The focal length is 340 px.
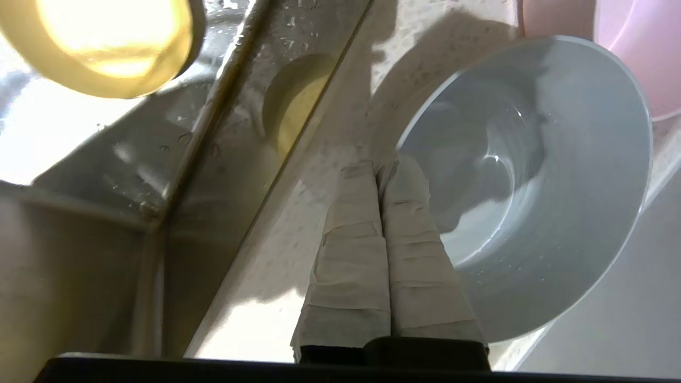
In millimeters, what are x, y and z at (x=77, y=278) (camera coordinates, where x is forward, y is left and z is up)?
(289, 226, -73)

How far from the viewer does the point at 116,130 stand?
30.8 centimetres

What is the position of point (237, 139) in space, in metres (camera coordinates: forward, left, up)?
(0.339, 0.104, 0.053)

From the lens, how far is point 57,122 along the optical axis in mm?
292

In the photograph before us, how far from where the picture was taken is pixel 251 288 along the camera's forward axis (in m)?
0.18

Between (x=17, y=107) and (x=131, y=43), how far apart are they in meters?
0.11

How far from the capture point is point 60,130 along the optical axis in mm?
294

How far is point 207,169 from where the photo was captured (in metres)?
0.34

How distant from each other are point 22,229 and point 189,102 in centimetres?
17.7

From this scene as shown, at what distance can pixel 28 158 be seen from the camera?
0.29 meters

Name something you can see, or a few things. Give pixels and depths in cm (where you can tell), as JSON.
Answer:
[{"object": "pale blue-grey bowl", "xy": [558, 213]}, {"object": "counter", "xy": [276, 255], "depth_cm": 18.0}, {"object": "pale pink bowl", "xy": [628, 48]}]

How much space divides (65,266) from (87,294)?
1.28 inches

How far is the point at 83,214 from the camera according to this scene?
32.0cm

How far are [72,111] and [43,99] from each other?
2.1 centimetres

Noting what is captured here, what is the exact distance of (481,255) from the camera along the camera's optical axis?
19.8 cm
